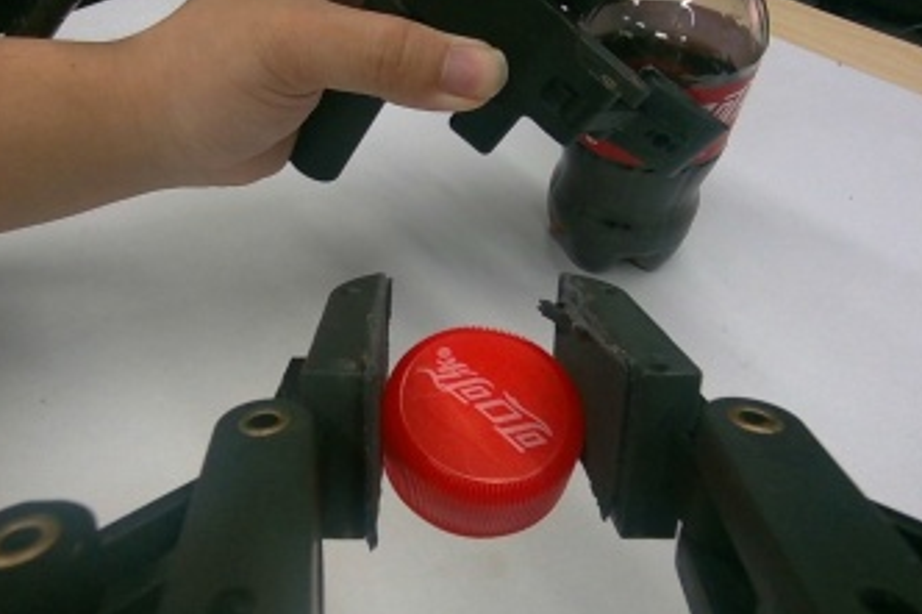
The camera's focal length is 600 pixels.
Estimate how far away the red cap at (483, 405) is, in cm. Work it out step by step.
True size ≈ 3.0 cm
Endpoints: (483, 329), (483, 534)
Apparent size = 534 - 329 = 205 px
Distance = focal length * true size / apparent size = 600 * 3.0 / 205 = 8.8 cm
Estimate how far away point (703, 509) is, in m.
0.071
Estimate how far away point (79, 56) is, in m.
0.185
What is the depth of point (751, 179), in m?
0.299
